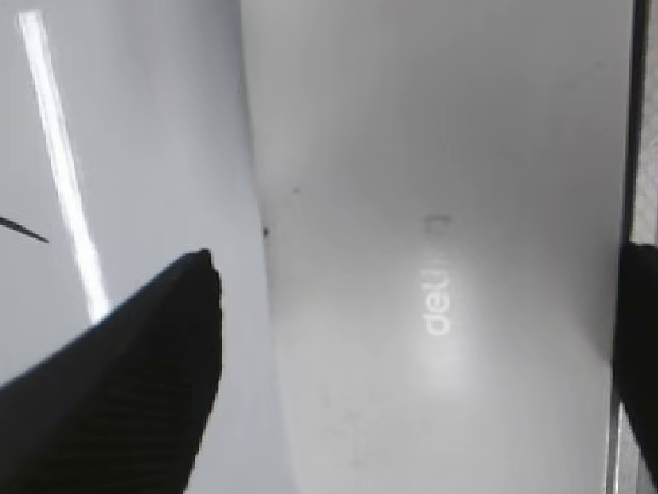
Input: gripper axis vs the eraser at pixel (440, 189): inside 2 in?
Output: yes
